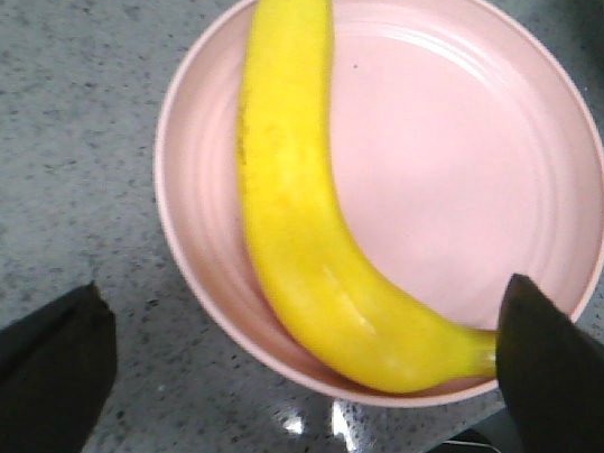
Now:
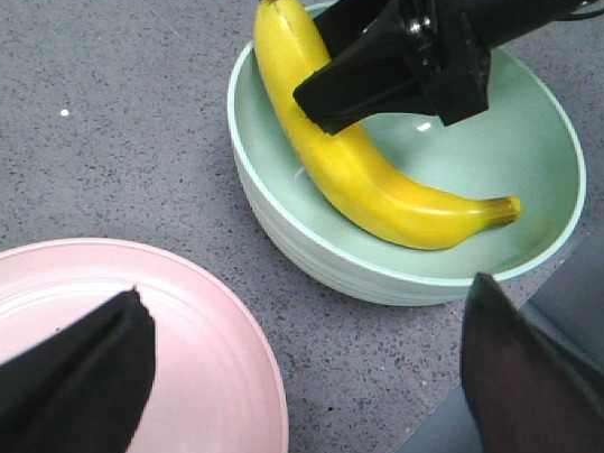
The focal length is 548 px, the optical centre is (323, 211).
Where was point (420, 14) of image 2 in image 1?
out of view
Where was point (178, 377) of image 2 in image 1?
[483, 158]
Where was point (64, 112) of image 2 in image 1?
out of view
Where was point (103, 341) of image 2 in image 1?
on the gripper
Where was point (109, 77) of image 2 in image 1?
out of view
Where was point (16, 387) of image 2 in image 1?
on the gripper
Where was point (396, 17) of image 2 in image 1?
out of view
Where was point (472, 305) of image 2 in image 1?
on the gripper
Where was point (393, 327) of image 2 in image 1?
out of view
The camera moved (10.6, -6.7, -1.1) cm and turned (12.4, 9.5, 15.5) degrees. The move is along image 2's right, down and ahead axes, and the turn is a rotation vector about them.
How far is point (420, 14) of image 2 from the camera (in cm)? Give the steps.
Match in image 1: out of view, so can't triangulate
Estimated depth ≈ 22.2 cm
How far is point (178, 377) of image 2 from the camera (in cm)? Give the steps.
Match in image 1: (483, 158)
Lens distortion: small
Without the rotation = (483, 158) rotated by (-12.4, -9.5, -15.5) degrees = (385, 248)
Disparity in x = 385 − 178 = 207 px
Pixels from centre = 385 − 323 = 62 px
Depth = (focal length × move right − pixels from centre × move ahead) ÷ disparity = (548 × 10.6 − 62 × (-1.1)) ÷ 207 = (5808.8 − (-68.2)) ÷ 207 = 5877 ÷ 207 = 28.4 cm
